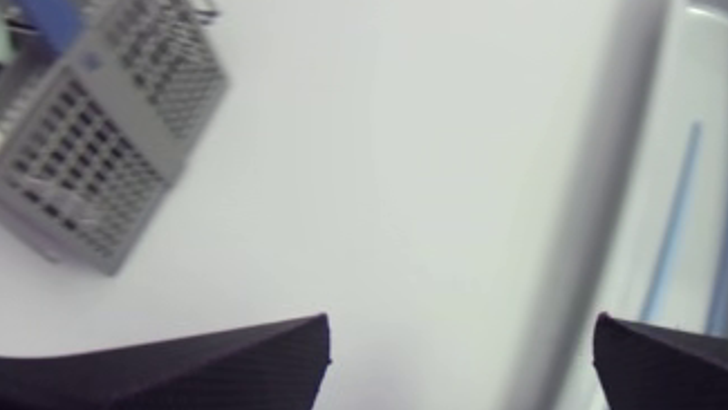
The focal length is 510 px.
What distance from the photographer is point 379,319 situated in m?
0.23

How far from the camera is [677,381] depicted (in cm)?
6.6

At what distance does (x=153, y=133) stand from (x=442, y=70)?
0.17m

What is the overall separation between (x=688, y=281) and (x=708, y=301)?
1.5 centimetres

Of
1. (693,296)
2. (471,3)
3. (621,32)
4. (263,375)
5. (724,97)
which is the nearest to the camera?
(263,375)

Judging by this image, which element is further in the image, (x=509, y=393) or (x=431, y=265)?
(x=431, y=265)

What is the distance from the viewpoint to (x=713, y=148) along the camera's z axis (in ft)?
0.78

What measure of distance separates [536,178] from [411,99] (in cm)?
8.6

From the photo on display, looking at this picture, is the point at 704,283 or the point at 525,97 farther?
the point at 525,97

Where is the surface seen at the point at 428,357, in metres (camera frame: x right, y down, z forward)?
(0.028, 0.069, 0.222)

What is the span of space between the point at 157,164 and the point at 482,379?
7.85 inches

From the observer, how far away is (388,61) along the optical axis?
0.996ft

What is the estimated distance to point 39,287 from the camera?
280 mm

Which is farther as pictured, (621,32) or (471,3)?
(471,3)

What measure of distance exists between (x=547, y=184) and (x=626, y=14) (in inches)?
5.88

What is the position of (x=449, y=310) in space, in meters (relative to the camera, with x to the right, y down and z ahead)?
(0.038, 0.049, 0.230)

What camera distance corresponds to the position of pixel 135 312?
259 mm

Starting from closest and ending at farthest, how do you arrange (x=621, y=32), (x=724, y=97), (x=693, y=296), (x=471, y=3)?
(x=693, y=296), (x=724, y=97), (x=621, y=32), (x=471, y=3)

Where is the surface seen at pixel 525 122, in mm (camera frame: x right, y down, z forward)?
(88, -46, 267)

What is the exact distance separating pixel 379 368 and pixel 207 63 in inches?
7.73

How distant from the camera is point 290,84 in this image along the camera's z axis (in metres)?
0.31

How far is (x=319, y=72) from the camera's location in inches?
12.18

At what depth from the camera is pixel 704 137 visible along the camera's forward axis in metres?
0.24
